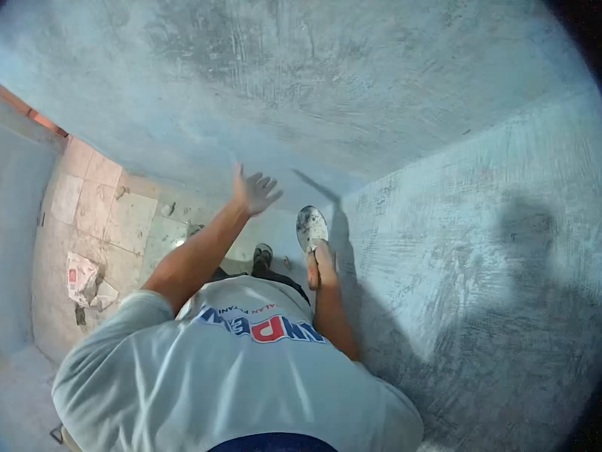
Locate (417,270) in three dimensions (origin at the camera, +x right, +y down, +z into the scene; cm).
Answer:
(22.4, 8.0, 39.5)

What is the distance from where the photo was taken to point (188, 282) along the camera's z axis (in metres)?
0.360

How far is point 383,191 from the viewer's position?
1.971 ft

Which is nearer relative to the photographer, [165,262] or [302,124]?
[165,262]

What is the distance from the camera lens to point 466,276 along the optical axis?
10.72 inches

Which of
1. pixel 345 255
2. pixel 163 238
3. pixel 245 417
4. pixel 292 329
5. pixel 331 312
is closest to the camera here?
pixel 245 417

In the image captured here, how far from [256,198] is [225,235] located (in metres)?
0.139

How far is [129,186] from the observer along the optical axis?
1.212 metres

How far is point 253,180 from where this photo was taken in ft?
1.796

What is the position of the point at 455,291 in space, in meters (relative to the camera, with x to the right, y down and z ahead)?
(0.241, 0.096, 0.286)

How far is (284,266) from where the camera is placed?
137.0cm

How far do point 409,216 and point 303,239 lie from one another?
0.340 m

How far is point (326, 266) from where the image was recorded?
1.879 feet

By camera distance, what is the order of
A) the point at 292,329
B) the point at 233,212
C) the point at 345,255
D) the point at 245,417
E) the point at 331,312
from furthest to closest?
the point at 345,255, the point at 331,312, the point at 233,212, the point at 292,329, the point at 245,417

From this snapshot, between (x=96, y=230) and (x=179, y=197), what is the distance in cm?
67.0

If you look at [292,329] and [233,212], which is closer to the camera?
[292,329]

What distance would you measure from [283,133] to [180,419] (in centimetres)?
56.2

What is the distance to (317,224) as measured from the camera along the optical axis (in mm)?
685

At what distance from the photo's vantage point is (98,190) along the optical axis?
1118mm

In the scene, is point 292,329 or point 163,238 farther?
point 163,238

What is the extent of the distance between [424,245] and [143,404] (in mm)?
470

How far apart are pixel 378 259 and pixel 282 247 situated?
91.7cm

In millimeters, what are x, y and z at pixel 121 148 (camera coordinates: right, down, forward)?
(-792, -366, 765)
